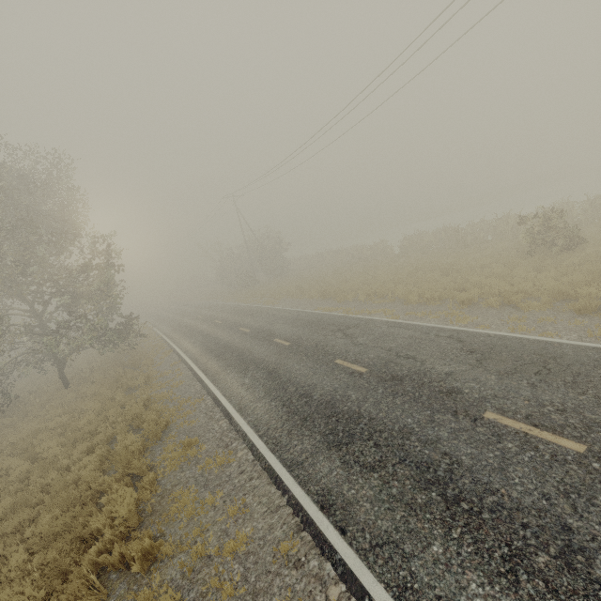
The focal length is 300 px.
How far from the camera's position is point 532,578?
11.2 ft

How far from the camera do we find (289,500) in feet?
18.5

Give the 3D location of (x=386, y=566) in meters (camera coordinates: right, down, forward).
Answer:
(1.15, 3.57, 4.03)

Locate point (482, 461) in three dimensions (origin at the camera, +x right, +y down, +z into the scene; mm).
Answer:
(2995, 2655, 4953)

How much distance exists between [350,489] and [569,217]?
21.6 metres

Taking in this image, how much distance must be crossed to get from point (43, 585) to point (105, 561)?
1372mm

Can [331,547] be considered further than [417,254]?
No

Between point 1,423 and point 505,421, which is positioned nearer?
point 505,421

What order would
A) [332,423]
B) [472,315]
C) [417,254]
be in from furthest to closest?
[417,254] > [472,315] > [332,423]

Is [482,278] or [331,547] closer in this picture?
[331,547]

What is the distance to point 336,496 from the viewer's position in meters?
5.29

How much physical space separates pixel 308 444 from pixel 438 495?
2.87m

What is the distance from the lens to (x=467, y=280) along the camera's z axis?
14695 millimetres

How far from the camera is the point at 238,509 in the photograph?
5.91 metres

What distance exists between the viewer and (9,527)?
7.10 metres

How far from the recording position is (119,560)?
542 cm

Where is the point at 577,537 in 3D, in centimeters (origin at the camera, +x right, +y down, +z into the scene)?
(333, 285, 361)

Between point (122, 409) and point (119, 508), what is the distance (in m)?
6.76

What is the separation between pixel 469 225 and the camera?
23.6 meters

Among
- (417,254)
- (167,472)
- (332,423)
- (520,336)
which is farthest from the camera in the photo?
(417,254)

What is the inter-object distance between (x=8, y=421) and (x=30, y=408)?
1.12 m

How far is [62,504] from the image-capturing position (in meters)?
7.29
